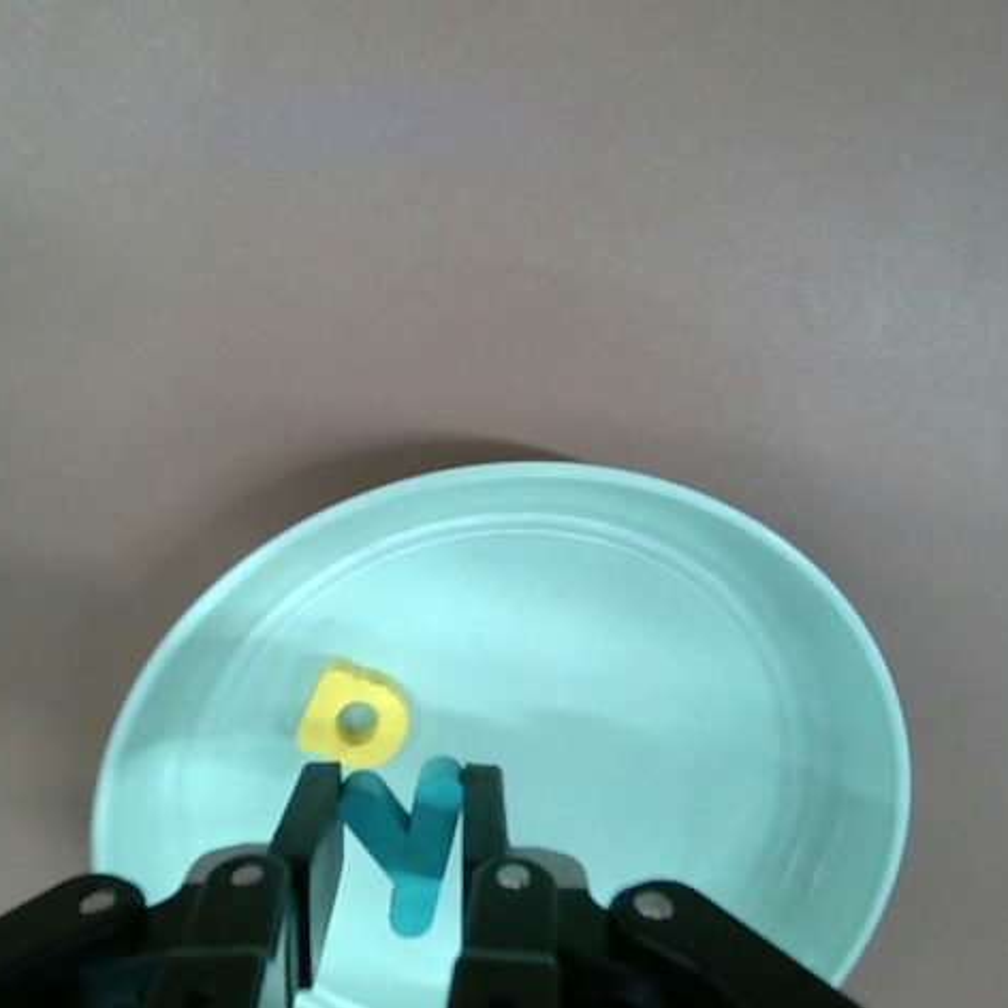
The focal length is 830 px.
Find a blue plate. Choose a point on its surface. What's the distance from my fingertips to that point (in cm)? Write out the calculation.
Where the fingertips would meet: pixel (405, 816), depth ≈ 16.4 cm
Blue plate: pixel (594, 631), depth ≈ 20.5 cm
Forward = object depth − fingertip depth = 20.5 − 16.4 = 4.1 cm
Right of the fingertips ≈ 4.4 cm
Down from the fingertips ≈ -3.1 cm
Distance = √(forward² + right² + down²) = √(4.1² + 4.4² + (-3.1)²) = 6.8 cm
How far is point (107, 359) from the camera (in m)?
0.183
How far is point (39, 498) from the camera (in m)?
0.190
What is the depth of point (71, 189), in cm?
17.3
